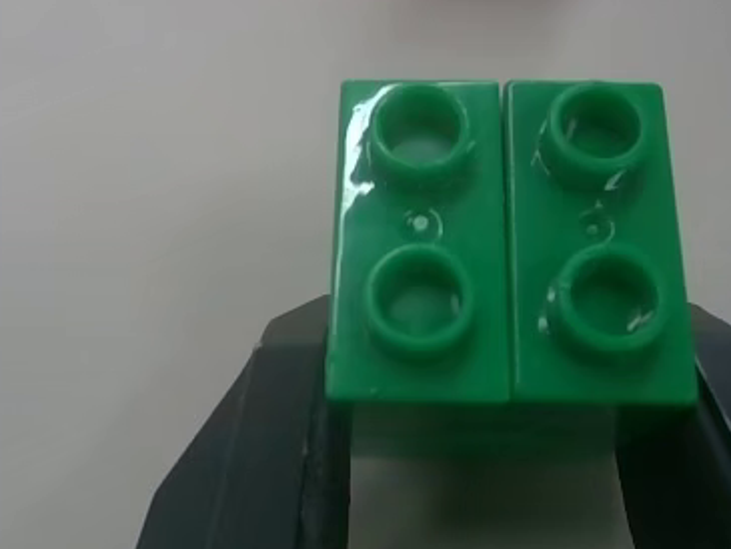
Q1. Depth of pixel (681, 397) from the viewer? Tell me briefly.
A1. Somewhere near 6.8 centimetres.

Q2. Please report the distance between the lens and pixel (507, 201). Tell me briefly.
A2. Approximately 7.5 centimetres.

Q3. How far is pixel (599, 193) from where the picture was taken? Tell me briefly.
A3. Depth: 7.5 centimetres.

Q4. Find the distance between pixel (689, 457) and pixel (599, 193). Tell me briefly.
A4. About 2.6 centimetres apart.

Q5. distance from pixel (465, 23) to pixel (439, 317)? Tell me briefly.
A5. Just about 7.8 centimetres.

